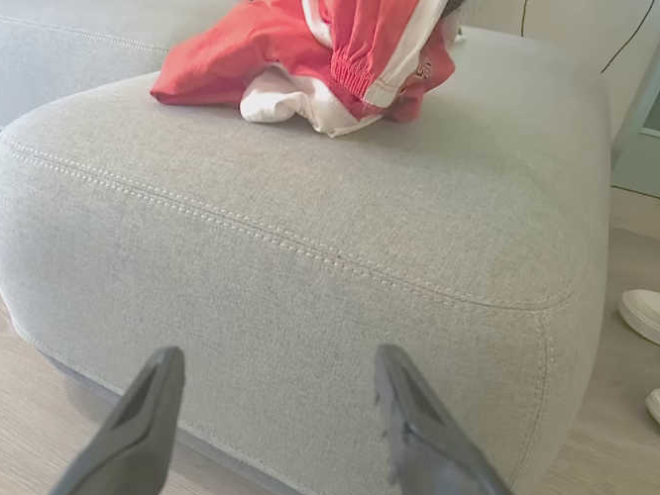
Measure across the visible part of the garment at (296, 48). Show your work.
Actual size ≈ 22.8 cm
Edge pixels: (173, 48), (447, 48)
Size in the image = 447 - 173 = 274 px
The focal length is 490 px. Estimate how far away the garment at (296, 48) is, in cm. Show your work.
Distance = focal length * actual size / size in the image = 490 * 22.8 / 274 = 40.8 cm
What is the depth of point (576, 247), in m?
0.34
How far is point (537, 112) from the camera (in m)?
0.52
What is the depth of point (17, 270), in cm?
46.9
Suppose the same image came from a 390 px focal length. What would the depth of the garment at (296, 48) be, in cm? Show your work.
Distance = focal length * actual size / size in the image = 390 * 22.8 / 274 = 32.5 cm
